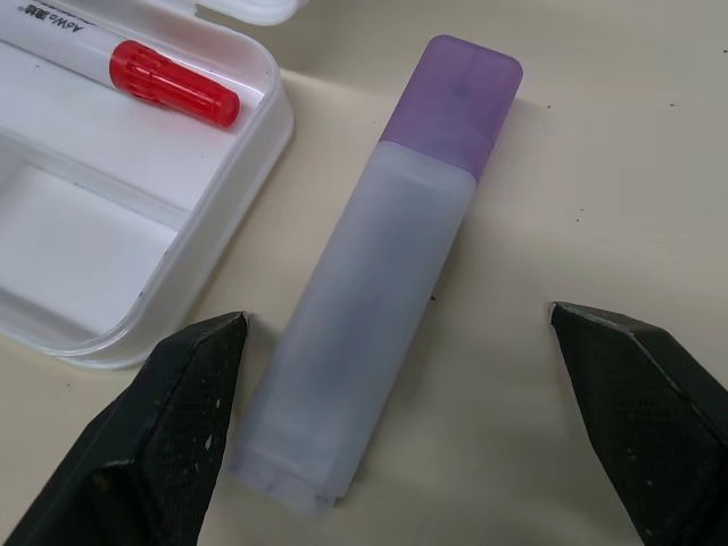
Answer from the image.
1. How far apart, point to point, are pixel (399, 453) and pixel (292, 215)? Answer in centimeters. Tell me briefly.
Around 6.3 centimetres.
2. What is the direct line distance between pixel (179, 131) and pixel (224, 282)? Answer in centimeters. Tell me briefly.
About 4.5 centimetres.
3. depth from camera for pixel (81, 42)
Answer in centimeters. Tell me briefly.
Depth: 11.7 centimetres.
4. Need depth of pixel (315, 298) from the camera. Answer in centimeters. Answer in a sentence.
That's 9.3 centimetres.
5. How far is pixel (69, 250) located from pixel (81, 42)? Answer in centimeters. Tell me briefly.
Best guess: 5.6 centimetres.
